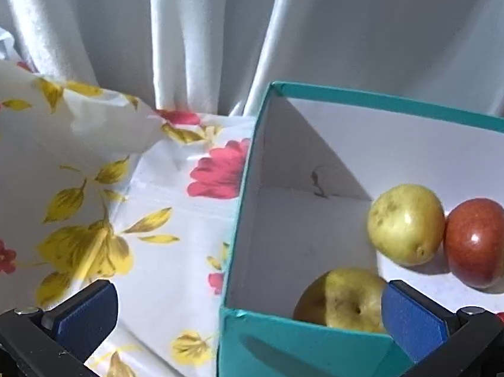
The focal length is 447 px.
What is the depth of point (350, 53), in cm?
44.3
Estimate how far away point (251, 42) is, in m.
0.431
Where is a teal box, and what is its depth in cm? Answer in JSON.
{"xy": [306, 353], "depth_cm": 19.2}
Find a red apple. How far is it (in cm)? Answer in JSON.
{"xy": [479, 241], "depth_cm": 30.0}
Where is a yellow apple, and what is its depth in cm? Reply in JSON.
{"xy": [405, 224], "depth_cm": 31.7}
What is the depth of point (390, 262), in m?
0.344
